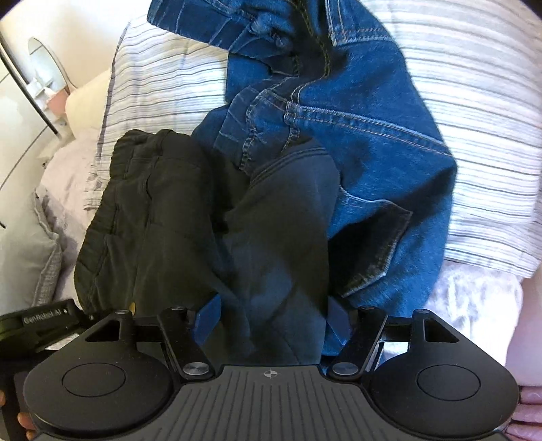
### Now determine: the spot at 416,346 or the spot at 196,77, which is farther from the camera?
spot at 196,77

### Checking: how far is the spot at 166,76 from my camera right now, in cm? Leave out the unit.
28.2

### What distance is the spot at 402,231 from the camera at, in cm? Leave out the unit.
16.0

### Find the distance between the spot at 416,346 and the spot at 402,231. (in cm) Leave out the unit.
11.7

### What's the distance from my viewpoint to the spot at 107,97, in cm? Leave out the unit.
33.5

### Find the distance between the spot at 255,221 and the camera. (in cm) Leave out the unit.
16.1

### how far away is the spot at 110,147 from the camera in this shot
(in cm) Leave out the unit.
34.7

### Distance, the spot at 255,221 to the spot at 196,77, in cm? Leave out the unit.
23.4

